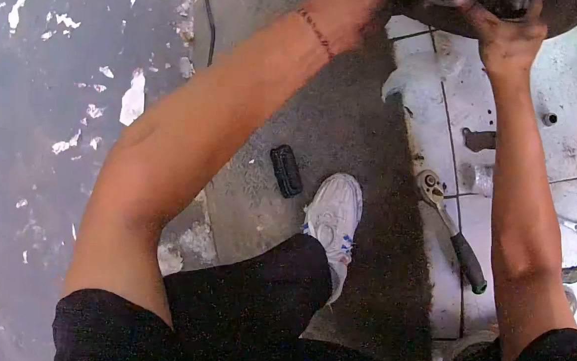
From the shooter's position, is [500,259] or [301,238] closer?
[500,259]

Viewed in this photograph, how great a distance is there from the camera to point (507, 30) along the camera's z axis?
21.3 centimetres

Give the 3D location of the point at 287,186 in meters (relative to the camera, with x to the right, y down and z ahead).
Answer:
(-0.003, 0.013, 0.656)

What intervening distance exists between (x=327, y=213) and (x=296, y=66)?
14.94 inches

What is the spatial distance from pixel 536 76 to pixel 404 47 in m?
0.25

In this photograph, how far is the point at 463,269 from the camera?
0.47m

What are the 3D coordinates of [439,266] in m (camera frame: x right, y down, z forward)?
(0.269, 0.166, 0.498)

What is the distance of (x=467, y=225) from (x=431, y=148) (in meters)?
0.15

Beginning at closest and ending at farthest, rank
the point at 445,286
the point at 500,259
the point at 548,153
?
the point at 500,259, the point at 548,153, the point at 445,286

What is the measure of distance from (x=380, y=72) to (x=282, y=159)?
27.0 cm

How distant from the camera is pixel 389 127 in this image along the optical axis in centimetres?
53.0

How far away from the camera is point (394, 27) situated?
489 mm

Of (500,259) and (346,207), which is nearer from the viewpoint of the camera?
(500,259)

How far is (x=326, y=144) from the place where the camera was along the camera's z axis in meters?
0.60

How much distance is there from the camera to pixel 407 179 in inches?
20.54

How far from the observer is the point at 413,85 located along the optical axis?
49.4 cm

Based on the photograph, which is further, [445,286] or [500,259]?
[445,286]

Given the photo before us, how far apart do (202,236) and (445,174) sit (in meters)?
0.63

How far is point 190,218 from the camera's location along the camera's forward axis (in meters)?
0.78

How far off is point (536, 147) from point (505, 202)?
72mm

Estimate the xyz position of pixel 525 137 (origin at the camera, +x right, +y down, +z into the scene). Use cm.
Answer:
(25.1, -3.9, 25.3)

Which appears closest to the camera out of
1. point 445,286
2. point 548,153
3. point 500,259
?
point 500,259

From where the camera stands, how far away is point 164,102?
22.1 centimetres
